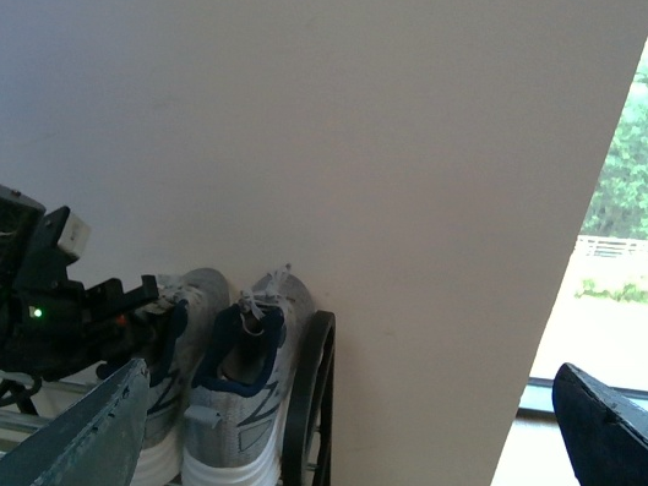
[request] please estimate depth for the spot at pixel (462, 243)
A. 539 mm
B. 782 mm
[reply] A
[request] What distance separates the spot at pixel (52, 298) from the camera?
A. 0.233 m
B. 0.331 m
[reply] B
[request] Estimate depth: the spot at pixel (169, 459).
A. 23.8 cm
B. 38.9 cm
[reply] B
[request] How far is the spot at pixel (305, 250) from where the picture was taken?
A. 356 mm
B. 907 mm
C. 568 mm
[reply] C
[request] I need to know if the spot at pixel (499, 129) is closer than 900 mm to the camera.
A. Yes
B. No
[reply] A
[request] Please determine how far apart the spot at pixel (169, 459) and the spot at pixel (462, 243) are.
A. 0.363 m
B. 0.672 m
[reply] A
